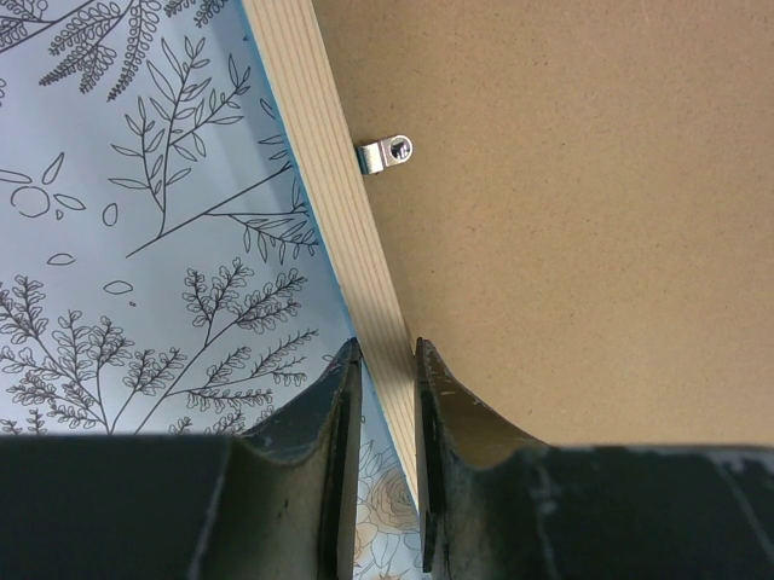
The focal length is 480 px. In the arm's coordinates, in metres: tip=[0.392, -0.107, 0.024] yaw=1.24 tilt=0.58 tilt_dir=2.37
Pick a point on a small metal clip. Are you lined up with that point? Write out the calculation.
Small metal clip: pixel (391, 151)
Where the gripper would land: (387, 353)
Gap right in the picture ≈ 0.002 m
Gap up in the picture ≈ 0.061 m
Picture right, in the arm's axes = (cos(yaw), sin(yaw)) = (cos(1.24), sin(1.24)) = (0.325, 0.946)
Picture up, in the arm's axes = (-sin(yaw), cos(yaw)) = (-0.946, 0.325)
Move = gap right × picture right + gap up × picture up = 0.002 × (0.325, 0.946) + 0.061 × (-0.946, 0.325) = (-0.057, 0.022) m
Goal = tip + move = (0.392, -0.107) + (-0.057, 0.022) = (0.335, -0.085) m
Distance to move = √((-0.057)² + 0.022²) = 0.061 m
Lined up (within 0.02 m)? 0.061 ≥ 0.02, so no
